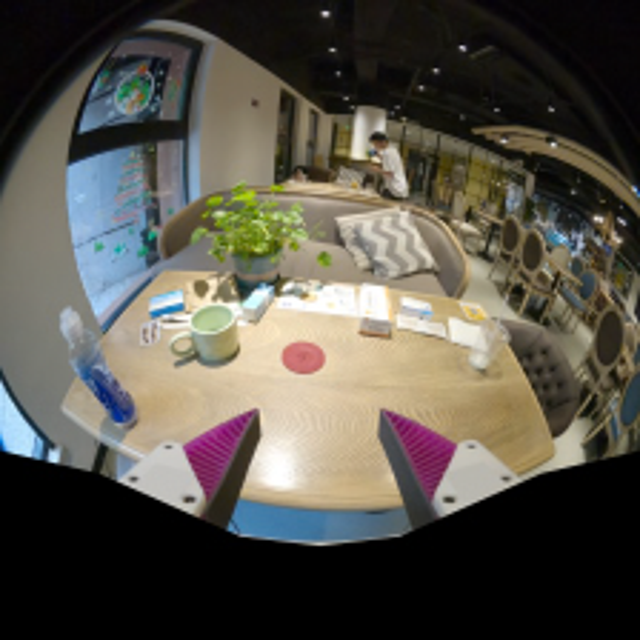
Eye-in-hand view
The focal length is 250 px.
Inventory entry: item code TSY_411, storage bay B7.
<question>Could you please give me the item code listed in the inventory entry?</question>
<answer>TSY_411</answer>
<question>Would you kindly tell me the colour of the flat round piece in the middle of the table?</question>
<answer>Red</answer>
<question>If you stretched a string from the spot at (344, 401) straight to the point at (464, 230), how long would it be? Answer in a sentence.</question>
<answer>The real-world distance between the spot at (344, 401) and the point at (464, 230) is approximately 3.8 metres.</answer>
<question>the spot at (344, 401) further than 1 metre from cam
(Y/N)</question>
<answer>N</answer>
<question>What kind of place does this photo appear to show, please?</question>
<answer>A café or restaurant interior</answer>
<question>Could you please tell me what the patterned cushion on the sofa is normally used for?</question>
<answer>Resting or leaning against comfortably</answer>
